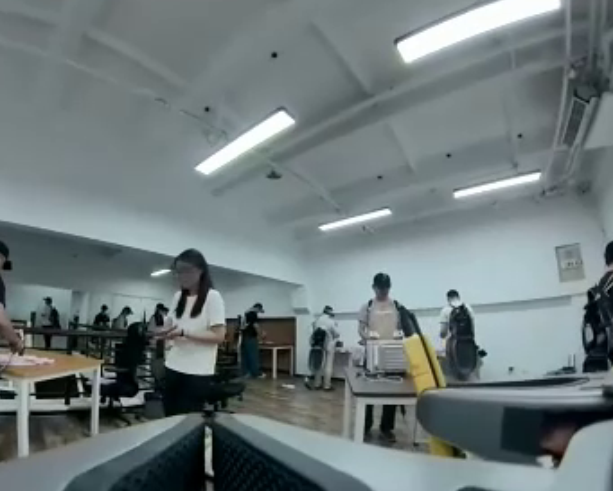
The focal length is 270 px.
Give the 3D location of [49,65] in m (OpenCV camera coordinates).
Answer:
(-2.389, -2.056, 1.761)

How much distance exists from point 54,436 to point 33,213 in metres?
2.473

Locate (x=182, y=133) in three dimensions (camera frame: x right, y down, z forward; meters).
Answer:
(-1.563, -1.570, 3.336)

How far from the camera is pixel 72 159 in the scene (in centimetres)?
259.7

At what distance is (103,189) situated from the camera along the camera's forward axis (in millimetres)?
2901

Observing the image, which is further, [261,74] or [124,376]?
[261,74]

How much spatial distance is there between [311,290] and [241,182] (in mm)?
3196

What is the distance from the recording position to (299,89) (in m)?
3.037

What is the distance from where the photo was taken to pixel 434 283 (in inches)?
211.30

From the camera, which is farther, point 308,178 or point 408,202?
point 408,202

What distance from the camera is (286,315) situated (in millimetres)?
6522

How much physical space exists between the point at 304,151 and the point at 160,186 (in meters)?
2.164

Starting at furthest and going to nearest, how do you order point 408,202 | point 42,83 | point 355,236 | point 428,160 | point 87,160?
point 355,236, point 408,202, point 428,160, point 87,160, point 42,83

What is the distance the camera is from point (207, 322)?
1413 mm

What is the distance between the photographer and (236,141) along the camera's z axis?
2458mm

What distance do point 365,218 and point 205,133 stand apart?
111.35 inches

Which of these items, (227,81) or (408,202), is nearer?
(227,81)

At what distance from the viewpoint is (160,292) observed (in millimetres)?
4981

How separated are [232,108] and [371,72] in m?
1.605

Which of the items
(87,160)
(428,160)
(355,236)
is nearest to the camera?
(87,160)

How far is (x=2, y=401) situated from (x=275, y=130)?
13.023 feet

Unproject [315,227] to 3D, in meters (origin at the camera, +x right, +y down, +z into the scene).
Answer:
(0.206, -0.404, 6.345)

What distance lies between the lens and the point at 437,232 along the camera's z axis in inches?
218.12
